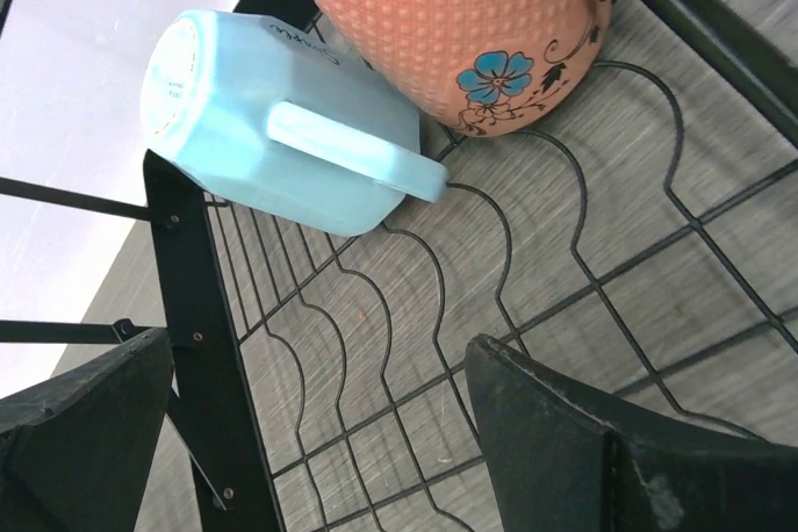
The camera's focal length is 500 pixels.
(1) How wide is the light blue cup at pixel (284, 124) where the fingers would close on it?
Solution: The light blue cup at pixel (284, 124): about 2.9 in.
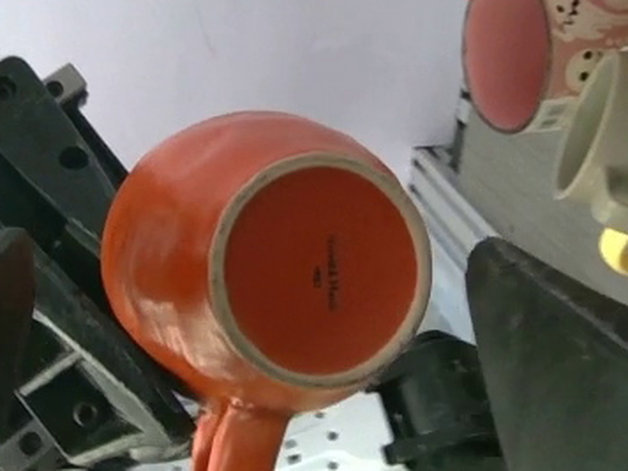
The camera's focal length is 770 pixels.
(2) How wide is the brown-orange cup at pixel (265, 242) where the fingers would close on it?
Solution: The brown-orange cup at pixel (265, 242): about 2.1 in.
